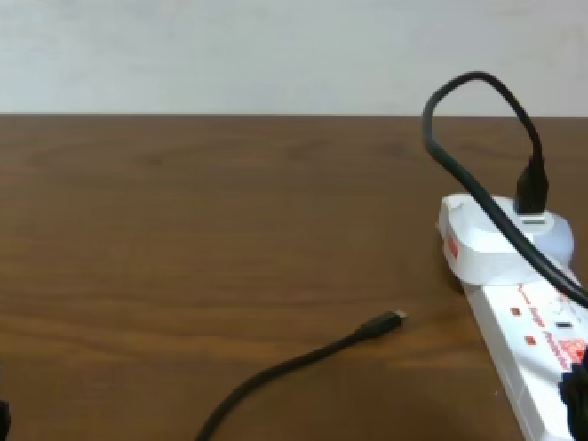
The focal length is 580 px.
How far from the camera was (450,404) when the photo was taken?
30.1 cm

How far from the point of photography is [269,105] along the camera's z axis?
612 millimetres

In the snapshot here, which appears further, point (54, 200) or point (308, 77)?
point (308, 77)

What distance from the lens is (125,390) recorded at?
302 millimetres

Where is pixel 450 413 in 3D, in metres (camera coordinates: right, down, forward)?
(0.078, 0.097, 0.297)

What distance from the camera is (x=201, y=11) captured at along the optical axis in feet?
1.83

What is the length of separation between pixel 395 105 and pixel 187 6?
0.780ft

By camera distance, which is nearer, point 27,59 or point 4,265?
point 4,265

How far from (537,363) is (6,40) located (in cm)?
55.4

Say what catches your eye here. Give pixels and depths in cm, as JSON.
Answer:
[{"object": "limp charger", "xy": [382, 322], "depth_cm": 34.4}]

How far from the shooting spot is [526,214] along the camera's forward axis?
35.0cm

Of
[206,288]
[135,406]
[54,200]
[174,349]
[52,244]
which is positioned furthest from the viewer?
[54,200]

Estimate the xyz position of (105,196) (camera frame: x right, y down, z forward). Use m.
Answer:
(-0.154, -0.020, 0.465)

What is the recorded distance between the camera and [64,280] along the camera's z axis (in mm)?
377

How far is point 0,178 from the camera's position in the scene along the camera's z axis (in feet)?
1.60

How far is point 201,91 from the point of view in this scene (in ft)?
1.97

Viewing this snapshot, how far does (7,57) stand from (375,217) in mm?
413

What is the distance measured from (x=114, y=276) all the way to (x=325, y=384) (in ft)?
0.53
